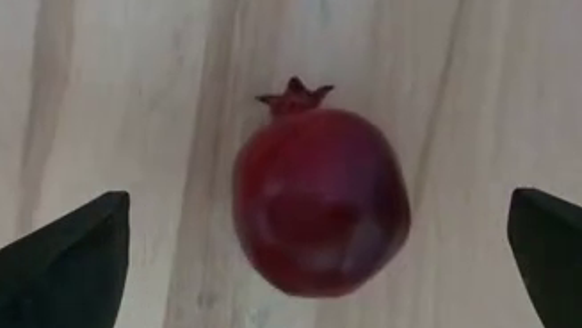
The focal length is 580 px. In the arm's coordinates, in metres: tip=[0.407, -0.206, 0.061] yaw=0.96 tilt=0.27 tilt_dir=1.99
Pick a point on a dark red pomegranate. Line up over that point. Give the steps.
Dark red pomegranate: at (323, 196)
Where the gripper would land: (295, 182)
Error right in the picture ~ 0.006 m
Error up in the picture ~ -0.003 m
Picture right, in the arm's axes = (cos(yaw), sin(yaw)) = (cos(0.96), sin(0.96)) = (0.574, 0.819)
Picture up, in the arm's axes = (-sin(yaw), cos(yaw)) = (-0.819, 0.574)
Move = error right * picture right + error up * picture up = 0.006 * (0.574, 0.819) + (-0.003) * (-0.819, 0.574) = (0.006, 0.003) m
New position = tip + move = (0.407, -0.206) + (0.006, 0.003) = (0.413, -0.203) m
Distance to move = sqrt(0.006**2 + 0.003**2) = 0.007 m
Lined up before moving (within 0.02 m)? 0.007 < 0.02, so yes
